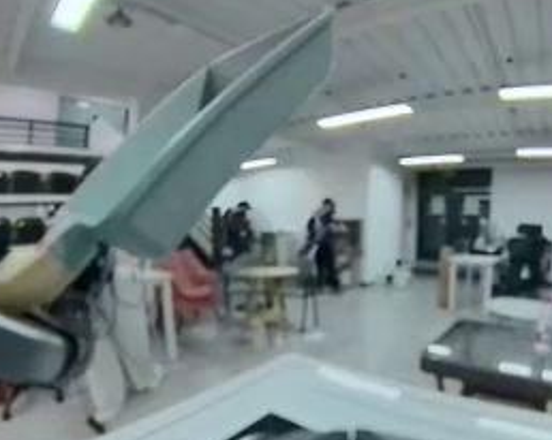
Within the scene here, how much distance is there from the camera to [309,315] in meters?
3.952

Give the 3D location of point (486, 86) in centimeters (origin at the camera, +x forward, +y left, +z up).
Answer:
(323.3, -238.8, 169.6)

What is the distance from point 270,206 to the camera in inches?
253.31

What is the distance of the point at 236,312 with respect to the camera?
14.209 ft

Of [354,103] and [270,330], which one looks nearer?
[270,330]

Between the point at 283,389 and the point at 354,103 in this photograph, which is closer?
the point at 283,389

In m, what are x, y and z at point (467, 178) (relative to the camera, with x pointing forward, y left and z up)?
(5.112, -3.352, 0.851)

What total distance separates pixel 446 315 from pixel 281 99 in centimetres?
420.3

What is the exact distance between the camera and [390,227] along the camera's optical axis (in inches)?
224.87

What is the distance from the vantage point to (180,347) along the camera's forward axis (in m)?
3.152

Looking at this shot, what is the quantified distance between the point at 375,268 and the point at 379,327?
2313 mm

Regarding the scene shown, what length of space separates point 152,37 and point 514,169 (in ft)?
18.652

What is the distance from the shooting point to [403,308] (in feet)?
13.184

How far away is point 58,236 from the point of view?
159mm

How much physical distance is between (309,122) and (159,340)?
393.0cm

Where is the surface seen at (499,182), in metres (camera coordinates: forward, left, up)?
(4.924, -3.937, 0.812)

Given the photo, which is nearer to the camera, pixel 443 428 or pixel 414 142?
pixel 443 428

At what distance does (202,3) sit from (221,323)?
10.957 feet

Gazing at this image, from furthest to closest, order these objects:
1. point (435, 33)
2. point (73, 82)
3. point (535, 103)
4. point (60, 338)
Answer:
point (73, 82), point (535, 103), point (435, 33), point (60, 338)

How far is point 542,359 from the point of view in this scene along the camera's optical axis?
2.885ft

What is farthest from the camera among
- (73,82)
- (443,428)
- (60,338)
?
(73,82)

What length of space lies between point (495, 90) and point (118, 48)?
4.163 meters

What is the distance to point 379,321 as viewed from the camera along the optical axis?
3577 mm
